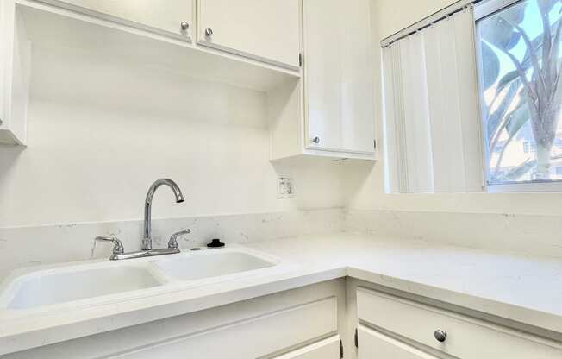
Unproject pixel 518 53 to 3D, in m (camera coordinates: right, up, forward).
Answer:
(1.00, 0.53, 1.23)

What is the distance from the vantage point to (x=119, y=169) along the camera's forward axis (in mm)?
1204

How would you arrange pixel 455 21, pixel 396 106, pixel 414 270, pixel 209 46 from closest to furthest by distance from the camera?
pixel 414 270 → pixel 209 46 → pixel 455 21 → pixel 396 106

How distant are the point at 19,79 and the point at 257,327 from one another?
42.6 inches

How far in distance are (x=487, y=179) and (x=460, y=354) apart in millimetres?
828

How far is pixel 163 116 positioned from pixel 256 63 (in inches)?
18.9

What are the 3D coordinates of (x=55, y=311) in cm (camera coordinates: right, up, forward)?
(-48, -28, 62)

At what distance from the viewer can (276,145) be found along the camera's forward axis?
1561 millimetres

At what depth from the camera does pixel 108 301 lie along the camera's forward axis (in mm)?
666

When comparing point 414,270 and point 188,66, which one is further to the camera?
point 188,66

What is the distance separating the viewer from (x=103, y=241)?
3.68ft

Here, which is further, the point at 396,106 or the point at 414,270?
the point at 396,106

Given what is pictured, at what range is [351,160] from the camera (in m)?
1.74

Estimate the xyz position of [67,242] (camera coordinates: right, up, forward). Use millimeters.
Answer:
(-790, -235, 1082)

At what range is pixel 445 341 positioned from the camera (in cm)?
76

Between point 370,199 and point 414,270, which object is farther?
point 370,199

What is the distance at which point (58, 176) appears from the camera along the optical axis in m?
1.09

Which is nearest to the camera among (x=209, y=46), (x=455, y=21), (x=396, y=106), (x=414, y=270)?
(x=414, y=270)

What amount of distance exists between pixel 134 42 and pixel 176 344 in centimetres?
102

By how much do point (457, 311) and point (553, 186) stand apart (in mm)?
750

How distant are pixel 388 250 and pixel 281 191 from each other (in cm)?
65

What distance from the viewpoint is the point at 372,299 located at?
93 cm

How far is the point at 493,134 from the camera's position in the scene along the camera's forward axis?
1285 mm
